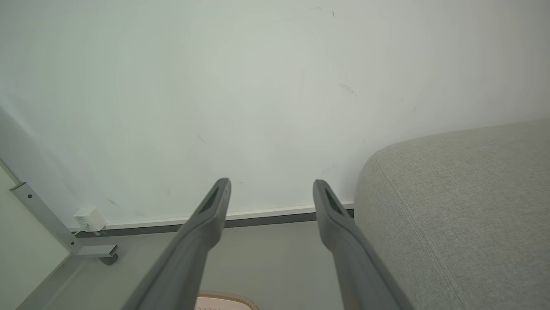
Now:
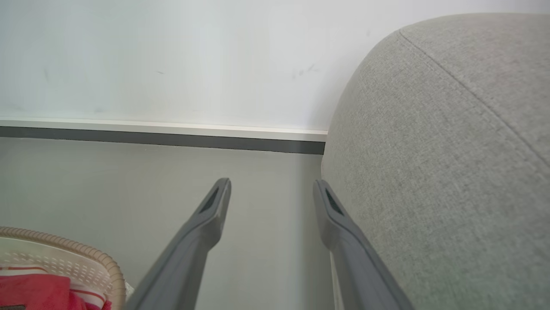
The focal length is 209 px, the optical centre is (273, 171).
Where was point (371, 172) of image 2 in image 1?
[375, 234]
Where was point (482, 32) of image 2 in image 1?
[407, 165]
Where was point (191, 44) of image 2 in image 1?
[264, 169]
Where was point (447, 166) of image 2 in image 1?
[395, 230]
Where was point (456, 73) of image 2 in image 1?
[395, 190]
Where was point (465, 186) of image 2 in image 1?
[399, 237]
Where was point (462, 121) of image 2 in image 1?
[397, 212]
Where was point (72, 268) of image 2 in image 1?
out of view
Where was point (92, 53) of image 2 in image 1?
[206, 182]
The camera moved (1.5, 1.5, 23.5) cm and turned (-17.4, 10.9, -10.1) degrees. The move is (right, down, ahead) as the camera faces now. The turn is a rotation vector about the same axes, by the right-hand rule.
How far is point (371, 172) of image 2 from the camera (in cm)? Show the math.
In image 1: (375, 234)
Lens distortion: small
Without the rotation = (375, 234) rotated by (17.4, -10.9, 10.1) degrees = (320, 179)
Parallax in x = 320 − 371 = -51 px
Pixels from centre = 320 − 273 = 47 px
Depth = (focal length × move right − pixels from centre × move ahead) / parallax = (209 × 1.5 − 47 × 23.5) / (-51) = (313.5 − 1104.5) / (-51) = -791 / (-51) = 15.5 cm
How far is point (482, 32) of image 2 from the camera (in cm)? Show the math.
In image 1: (407, 165)
Lens distortion: too large to triangulate
Depth ≈ 14.0 cm
